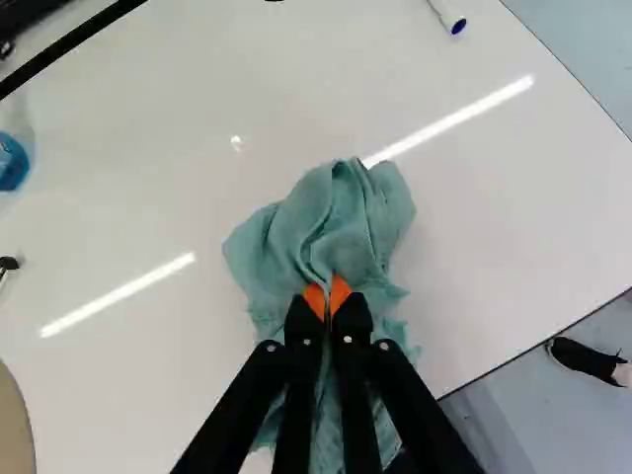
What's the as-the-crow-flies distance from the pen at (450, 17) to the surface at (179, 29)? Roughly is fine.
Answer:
approx. 333 millimetres
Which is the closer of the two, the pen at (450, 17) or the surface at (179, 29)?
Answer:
the pen at (450, 17)
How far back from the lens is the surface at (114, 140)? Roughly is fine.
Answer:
approx. 281 millimetres
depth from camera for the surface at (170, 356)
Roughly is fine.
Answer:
approx. 226 millimetres
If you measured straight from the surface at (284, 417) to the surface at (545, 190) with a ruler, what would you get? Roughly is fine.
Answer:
approx. 278 millimetres
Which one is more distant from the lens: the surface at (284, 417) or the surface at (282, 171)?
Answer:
the surface at (282, 171)
